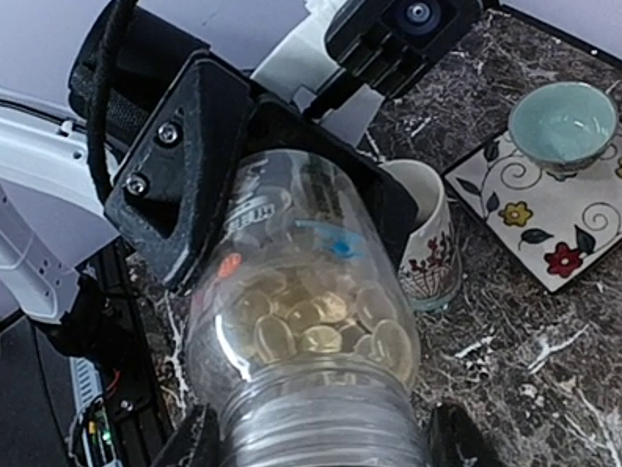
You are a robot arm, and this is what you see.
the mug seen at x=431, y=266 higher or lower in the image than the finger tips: higher
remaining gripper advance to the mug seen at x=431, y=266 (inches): 12
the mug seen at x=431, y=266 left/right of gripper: right
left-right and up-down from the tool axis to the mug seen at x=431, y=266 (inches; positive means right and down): 4, 8
